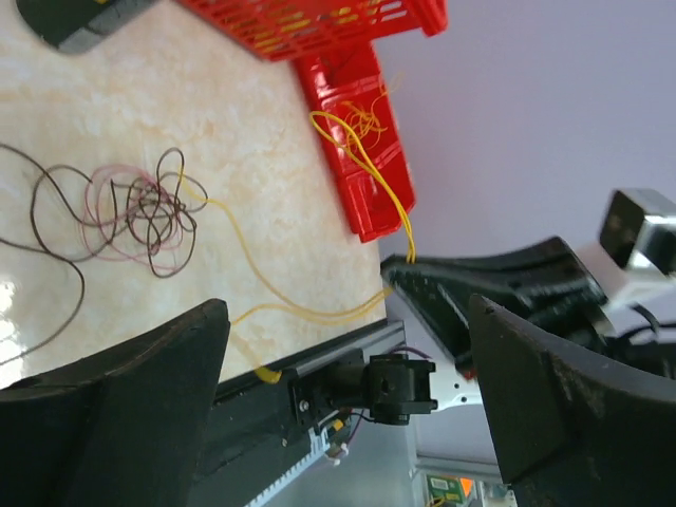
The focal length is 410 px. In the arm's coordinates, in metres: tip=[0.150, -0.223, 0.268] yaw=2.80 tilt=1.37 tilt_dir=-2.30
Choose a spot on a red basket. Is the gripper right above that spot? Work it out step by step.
Red basket: pixel (276, 29)
Going straight down, the gripper lands at: (7, 332)
Gap right in the picture ~ 0.173 m
Gap up in the picture ~ 0.360 m
Picture right, in the arm's axes = (cos(yaw), sin(yaw)) = (cos(2.80), sin(2.80)) = (-0.942, 0.335)
Picture up, in the arm's axes = (-sin(yaw), cos(yaw)) = (-0.335, -0.942)
Move = gap right * picture right + gap up * picture up = 0.173 * (-0.942, 0.335) + 0.360 * (-0.335, -0.942) = (-0.284, -0.281) m
Goal = tip + move = (0.150, -0.223) + (-0.284, -0.281) = (-0.134, -0.504) m
Distance to move = sqrt((-0.284)**2 + (-0.281)**2) = 0.400 m
Lined up (within 0.02 m)? 0.400 >= 0.02, so no
